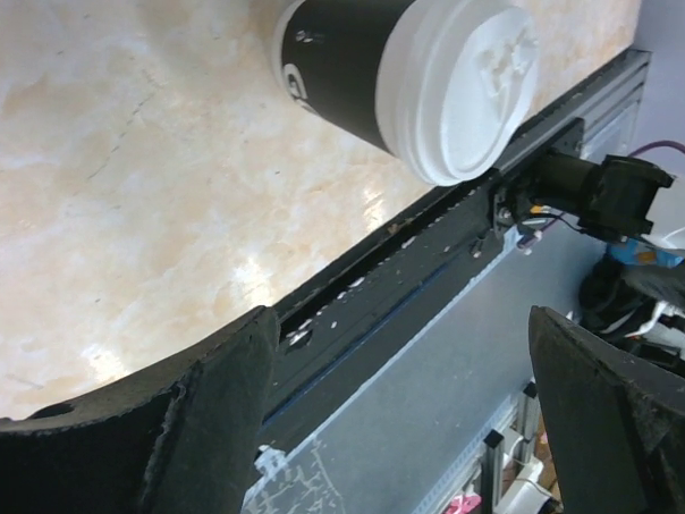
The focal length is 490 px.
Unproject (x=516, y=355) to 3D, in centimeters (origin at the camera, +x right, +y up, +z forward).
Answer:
(27.9, -15.8, 75.7)

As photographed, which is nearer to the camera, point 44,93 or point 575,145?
point 44,93

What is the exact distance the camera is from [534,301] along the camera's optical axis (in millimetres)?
716

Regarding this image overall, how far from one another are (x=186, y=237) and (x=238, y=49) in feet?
0.346

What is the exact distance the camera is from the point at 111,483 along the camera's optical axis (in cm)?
7.0

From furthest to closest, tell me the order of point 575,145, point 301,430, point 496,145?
point 575,145, point 301,430, point 496,145

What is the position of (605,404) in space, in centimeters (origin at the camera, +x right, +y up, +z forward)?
(4.9, -2.8, 8.7)

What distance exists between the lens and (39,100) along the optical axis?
0.214m

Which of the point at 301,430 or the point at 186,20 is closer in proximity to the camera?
the point at 186,20

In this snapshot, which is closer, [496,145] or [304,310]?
[496,145]

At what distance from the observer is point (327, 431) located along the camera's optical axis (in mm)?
456

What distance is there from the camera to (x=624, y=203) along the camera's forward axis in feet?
1.467

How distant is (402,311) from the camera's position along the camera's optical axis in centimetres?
46.5

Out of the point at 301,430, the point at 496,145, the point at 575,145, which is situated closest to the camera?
the point at 496,145

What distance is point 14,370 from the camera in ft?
0.831

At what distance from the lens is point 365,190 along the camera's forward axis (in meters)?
0.371

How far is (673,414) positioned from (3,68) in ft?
0.798

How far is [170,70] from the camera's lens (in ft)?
0.797

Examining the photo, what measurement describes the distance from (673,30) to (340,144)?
59.8cm

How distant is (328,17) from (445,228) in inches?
10.59

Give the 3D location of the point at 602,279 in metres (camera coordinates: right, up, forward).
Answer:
(0.469, -0.041, 0.832)

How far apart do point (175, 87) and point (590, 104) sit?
541 millimetres

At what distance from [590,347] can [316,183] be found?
0.254m
